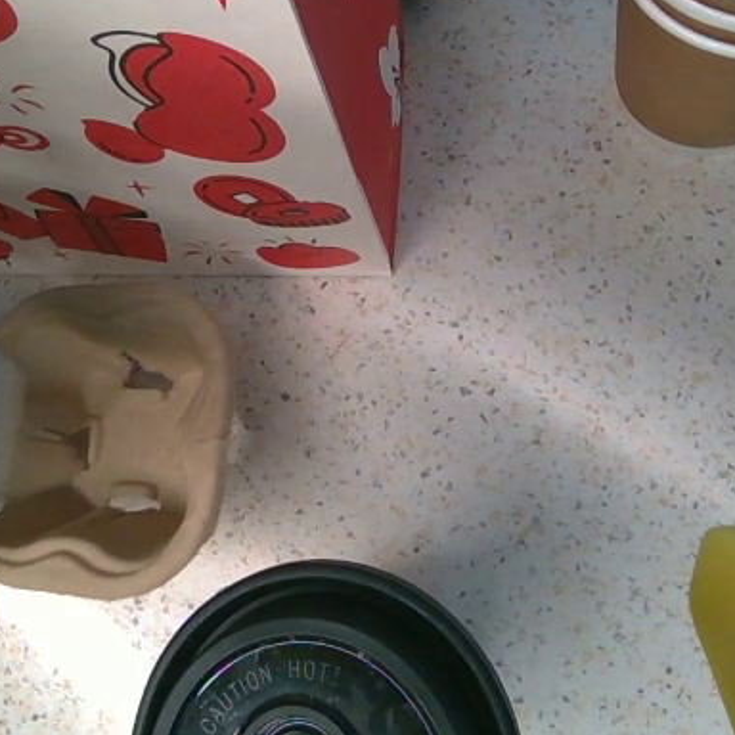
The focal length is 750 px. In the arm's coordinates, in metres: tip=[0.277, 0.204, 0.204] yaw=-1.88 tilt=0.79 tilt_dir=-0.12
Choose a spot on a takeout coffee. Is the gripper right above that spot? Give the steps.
Takeout coffee: pixel (326, 672)
Where the gripper would land: (439, 543)
Offset right in the picture ≈ -0.016 m
Offset up in the picture ≈ -0.024 m
Picture right, in the arm's axes = (cos(yaw), sin(yaw)) = (cos(-1.88), sin(-1.88)) = (-0.304, -0.953)
Picture up, in the arm's axes = (-sin(yaw), cos(yaw)) = (0.953, -0.304)
Move = offset right · picture right + offset up · picture up = -0.016 · (-0.304, -0.953) + (-0.024) · (0.953, -0.304) = (-0.018, 0.023) m
Target = tip + move = (0.277, 0.204) + (-0.018, 0.023) = (0.259, 0.227) m
Distance to move = √((-0.018)² + 0.023²) = 0.029 m
Lined up (within 0.02 m)? 0.029 ≥ 0.02, so no
